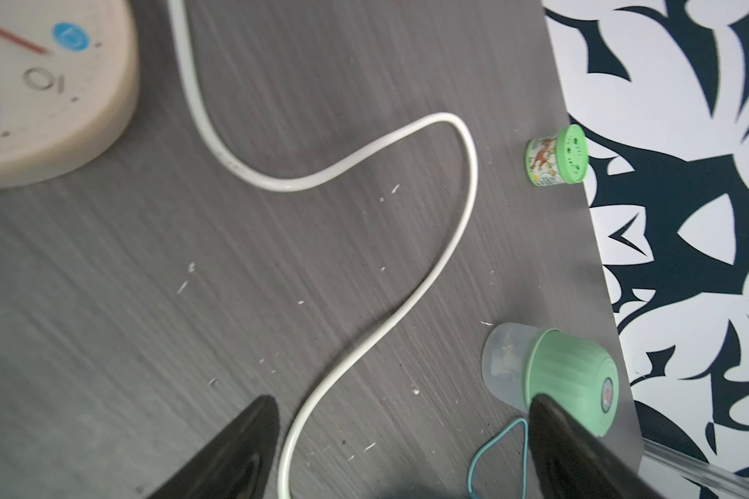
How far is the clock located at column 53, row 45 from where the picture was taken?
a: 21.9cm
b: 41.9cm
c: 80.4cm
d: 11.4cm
d
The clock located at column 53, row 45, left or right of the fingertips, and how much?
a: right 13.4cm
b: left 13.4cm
b
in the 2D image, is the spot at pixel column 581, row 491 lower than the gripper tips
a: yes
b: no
a
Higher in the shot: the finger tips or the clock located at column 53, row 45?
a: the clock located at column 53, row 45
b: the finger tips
a
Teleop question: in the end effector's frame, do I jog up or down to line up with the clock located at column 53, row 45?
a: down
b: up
b
